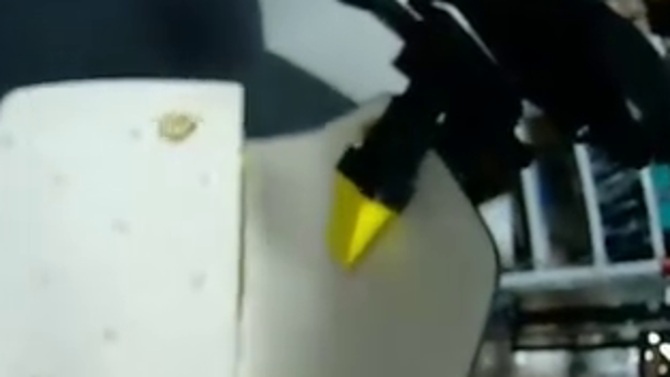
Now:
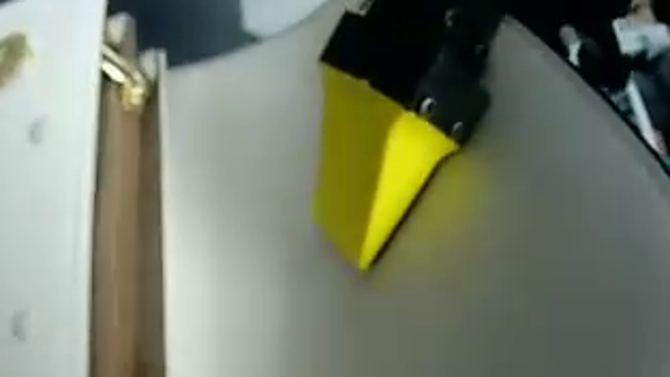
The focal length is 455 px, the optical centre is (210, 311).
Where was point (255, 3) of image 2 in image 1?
[273, 25]
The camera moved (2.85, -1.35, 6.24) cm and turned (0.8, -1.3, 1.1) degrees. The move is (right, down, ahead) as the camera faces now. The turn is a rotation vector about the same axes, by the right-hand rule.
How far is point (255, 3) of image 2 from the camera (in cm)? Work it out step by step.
Same point in image 1: (273, 25)
Lens distortion: too large to triangulate
Depth by eye ≈ 33.7 cm
